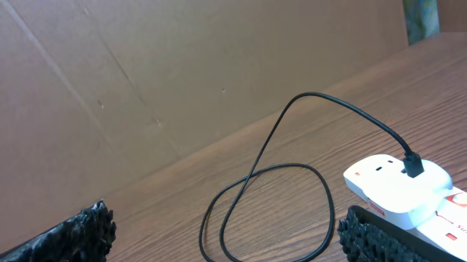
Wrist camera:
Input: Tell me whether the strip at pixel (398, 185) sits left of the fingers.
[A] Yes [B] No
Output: [B]
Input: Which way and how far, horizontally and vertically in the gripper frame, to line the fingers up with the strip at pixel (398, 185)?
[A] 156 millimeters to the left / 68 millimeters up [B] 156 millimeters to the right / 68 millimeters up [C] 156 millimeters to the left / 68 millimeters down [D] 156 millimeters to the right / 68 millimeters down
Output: [D]
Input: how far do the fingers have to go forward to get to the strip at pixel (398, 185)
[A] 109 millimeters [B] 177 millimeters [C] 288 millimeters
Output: [A]
